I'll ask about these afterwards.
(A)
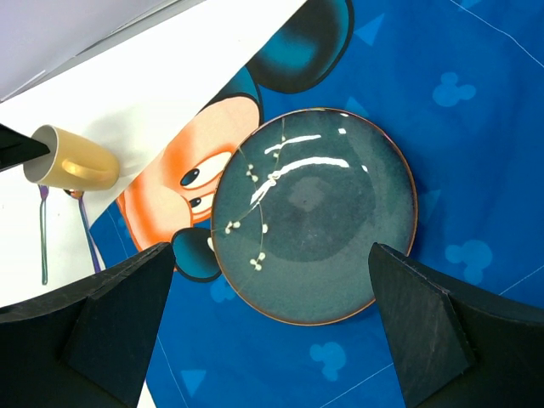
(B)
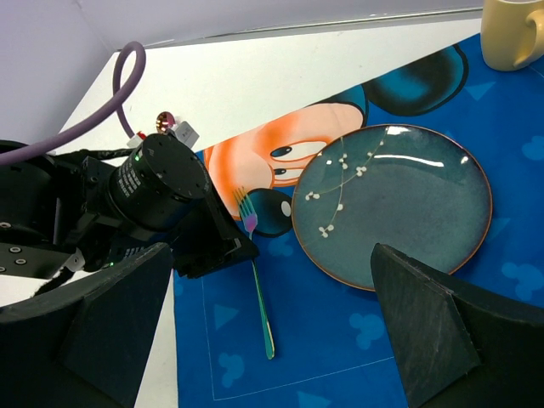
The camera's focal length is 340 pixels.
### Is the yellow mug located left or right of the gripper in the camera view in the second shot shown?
right

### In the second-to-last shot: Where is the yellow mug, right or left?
left

